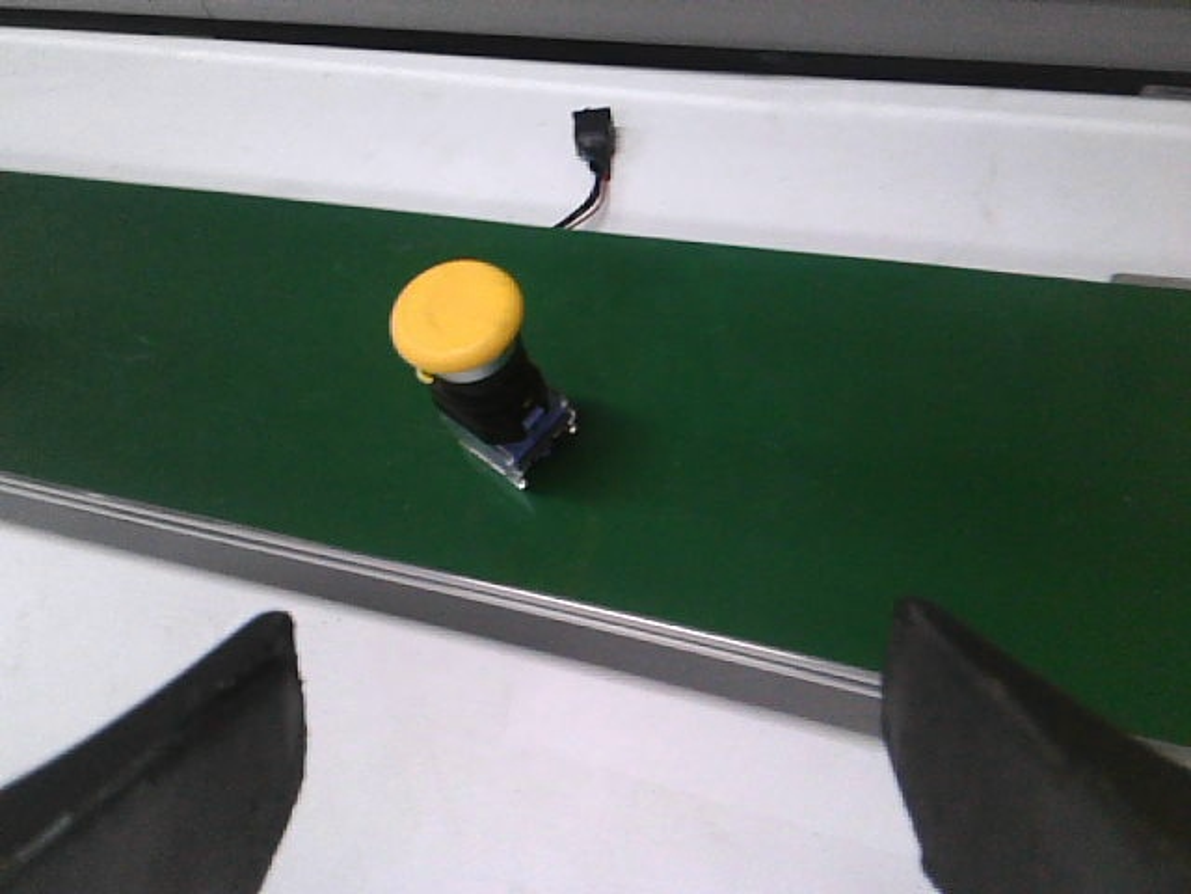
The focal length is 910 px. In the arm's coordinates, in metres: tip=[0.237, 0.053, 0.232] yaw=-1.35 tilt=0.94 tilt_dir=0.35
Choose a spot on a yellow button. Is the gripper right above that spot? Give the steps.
Yellow button: pixel (456, 317)
Where the gripper would land: (714, 854)
Error right in the picture ≈ -0.049 m
Error up in the picture ≈ 0.115 m
Picture right, in the arm's axes = (cos(yaw), sin(yaw)) = (cos(-1.35), sin(-1.35)) = (0.219, -0.976)
Picture up, in the arm's axes = (-sin(yaw), cos(yaw)) = (0.976, 0.219)
Move = error right * picture right + error up * picture up = -0.049 * (0.219, -0.976) + 0.115 * (0.976, 0.219) = (0.102, 0.073) m
New position = tip + move = (0.237, 0.053) + (0.102, 0.073) = (0.339, 0.126) m
Length of the move = sqrt(0.102^2 + 0.073^2) = 0.125 m
Lined up (within 0.02 m)? 0.125 >= 0.02, so no
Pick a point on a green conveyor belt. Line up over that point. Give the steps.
Green conveyor belt: pixel (821, 438)
Where the gripper would land: (714, 854)
Error right in the picture ≈ 0.045 m
Error up in the picture ≈ 0.119 m
Picture right, in the arm's axes = (cos(yaw), sin(yaw)) = (cos(-1.35), sin(-1.35)) = (0.219, -0.976)
Picture up, in the arm's axes = (-sin(yaw), cos(yaw)) = (0.976, 0.219)
Move = error right * picture right + error up * picture up = 0.045 * (0.219, -0.976) + 0.119 * (0.976, 0.219) = (0.126, -0.018) m
New position = tip + move = (0.237, 0.053) + (0.126, -0.018) = (0.363, 0.035) m
Length of the move = sqrt(0.126^2 + (-0.018)^2) = 0.127 m
Lined up before the move (within 0.02 m)? 0.127 >= 0.02, so no
